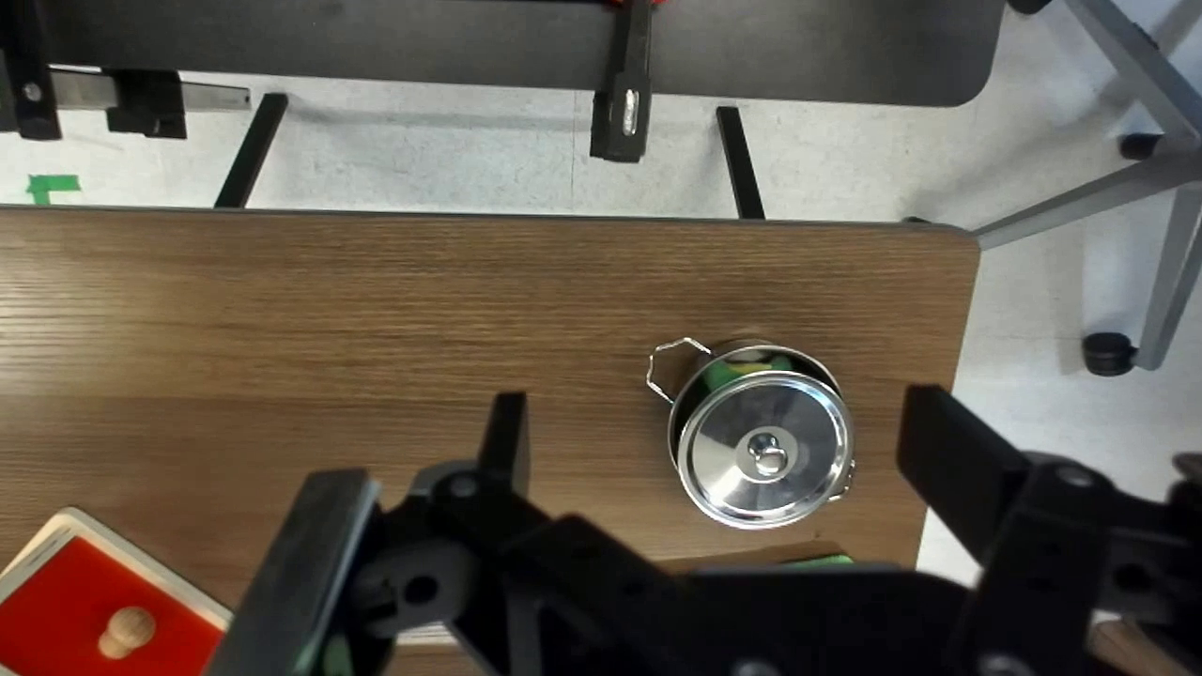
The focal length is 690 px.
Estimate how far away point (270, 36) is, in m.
0.32
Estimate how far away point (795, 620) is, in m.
0.09
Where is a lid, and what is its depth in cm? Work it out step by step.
Location: (765, 437)
Edge pixels: (678, 449), (851, 449)
Size in pixels = 851 - 678 = 173 px
True size ≈ 9.6 cm
Depth = focal length · true size / size in pixels = 690 · 9.6 / 173 = 38.3 cm
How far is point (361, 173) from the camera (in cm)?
98.8
